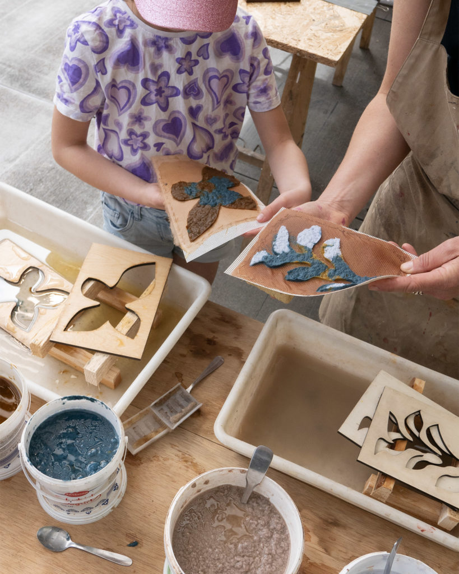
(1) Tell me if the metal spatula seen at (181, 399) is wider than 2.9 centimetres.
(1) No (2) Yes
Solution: (2) Yes
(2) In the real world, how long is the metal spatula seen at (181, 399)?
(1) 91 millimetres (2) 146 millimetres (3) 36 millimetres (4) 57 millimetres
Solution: (2) 146 millimetres
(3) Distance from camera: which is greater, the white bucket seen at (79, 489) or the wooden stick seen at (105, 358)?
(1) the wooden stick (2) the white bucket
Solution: (1) the wooden stick
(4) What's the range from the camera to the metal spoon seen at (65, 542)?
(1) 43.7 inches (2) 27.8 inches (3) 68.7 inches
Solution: (1) 43.7 inches
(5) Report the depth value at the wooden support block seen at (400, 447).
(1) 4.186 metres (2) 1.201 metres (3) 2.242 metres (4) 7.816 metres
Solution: (2) 1.201 metres
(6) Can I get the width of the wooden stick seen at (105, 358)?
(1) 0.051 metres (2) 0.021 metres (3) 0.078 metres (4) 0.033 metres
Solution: (4) 0.033 metres
